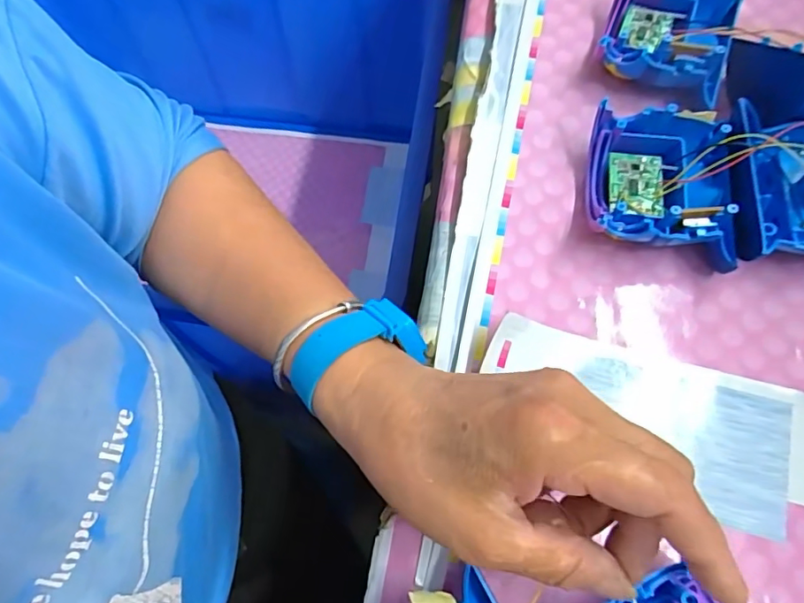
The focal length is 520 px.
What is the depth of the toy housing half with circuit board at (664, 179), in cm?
29.8
